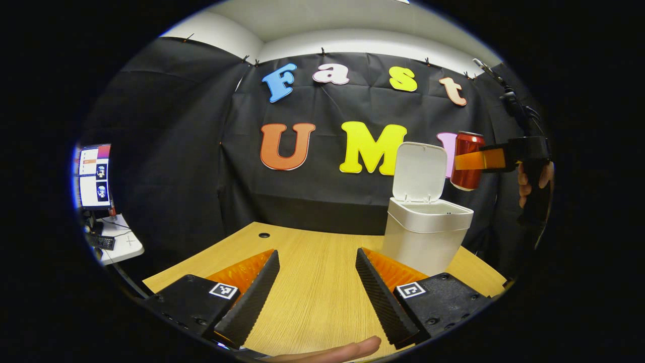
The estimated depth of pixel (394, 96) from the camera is 703 millimeters.
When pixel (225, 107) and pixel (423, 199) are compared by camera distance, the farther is pixel (225, 107).
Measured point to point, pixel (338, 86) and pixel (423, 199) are 764 millimeters apart.
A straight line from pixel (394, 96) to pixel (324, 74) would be 425 millimeters long.
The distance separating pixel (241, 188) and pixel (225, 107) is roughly 567 millimeters.
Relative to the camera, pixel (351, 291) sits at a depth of 334 millimeters.
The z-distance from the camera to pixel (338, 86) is 727 millimeters.
